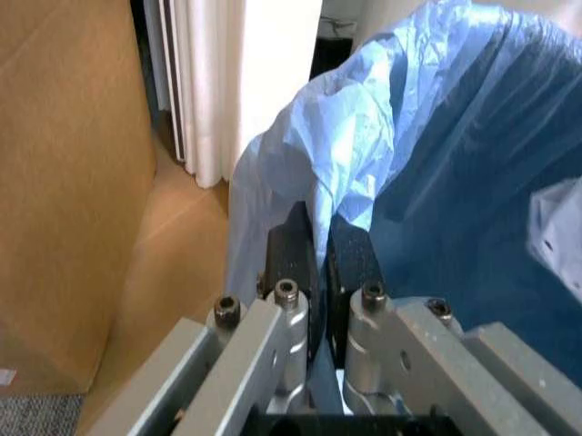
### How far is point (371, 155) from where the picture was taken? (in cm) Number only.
12.6

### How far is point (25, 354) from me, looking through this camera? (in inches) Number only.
11.5

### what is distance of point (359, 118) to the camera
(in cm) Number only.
12.0

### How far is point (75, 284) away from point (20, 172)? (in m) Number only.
0.124

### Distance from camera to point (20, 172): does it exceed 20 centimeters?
yes

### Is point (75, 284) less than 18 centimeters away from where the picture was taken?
no

